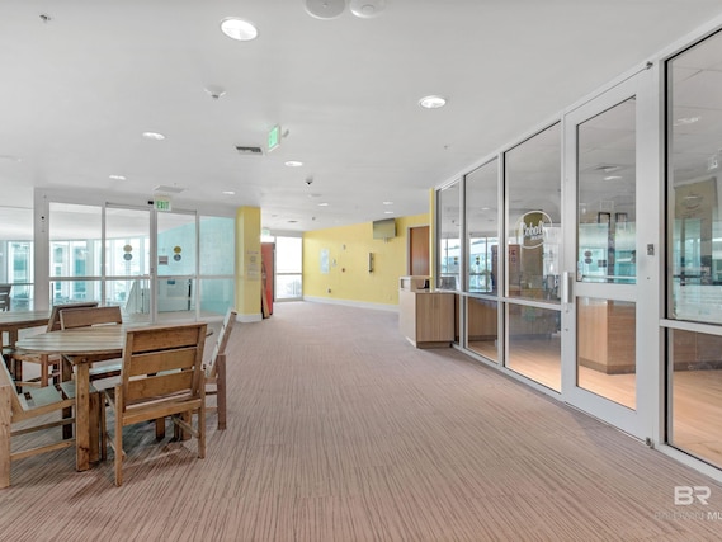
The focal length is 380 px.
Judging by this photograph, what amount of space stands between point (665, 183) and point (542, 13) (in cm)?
146

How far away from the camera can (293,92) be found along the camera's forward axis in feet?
10.7

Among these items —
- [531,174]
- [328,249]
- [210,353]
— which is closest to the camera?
[531,174]

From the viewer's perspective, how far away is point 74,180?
6.62 meters

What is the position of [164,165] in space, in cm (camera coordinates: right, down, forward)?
(-293, -156, 565)

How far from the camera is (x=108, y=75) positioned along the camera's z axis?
2941mm

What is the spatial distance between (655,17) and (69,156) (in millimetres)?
6414

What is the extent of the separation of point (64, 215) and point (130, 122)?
5.27 m

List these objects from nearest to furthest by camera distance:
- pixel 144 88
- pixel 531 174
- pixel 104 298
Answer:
1. pixel 144 88
2. pixel 531 174
3. pixel 104 298

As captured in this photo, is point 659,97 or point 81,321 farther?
point 81,321

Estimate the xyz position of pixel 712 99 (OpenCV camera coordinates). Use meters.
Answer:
(2.88, -1.40, 3.22)

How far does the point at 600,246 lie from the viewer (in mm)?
3429

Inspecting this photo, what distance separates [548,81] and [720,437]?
3.02m

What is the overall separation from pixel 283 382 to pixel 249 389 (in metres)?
0.41

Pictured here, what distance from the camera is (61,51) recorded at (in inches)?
102

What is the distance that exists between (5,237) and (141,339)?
49.5ft

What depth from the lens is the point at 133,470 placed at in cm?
242

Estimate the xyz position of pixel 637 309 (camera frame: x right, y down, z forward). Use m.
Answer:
(2.08, 0.29, 2.94)

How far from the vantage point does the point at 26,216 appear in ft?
31.4

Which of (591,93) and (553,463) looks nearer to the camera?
(553,463)

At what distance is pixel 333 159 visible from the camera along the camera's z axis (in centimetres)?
528

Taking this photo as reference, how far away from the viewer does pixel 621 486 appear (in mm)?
2294

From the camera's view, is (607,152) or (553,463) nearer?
(553,463)
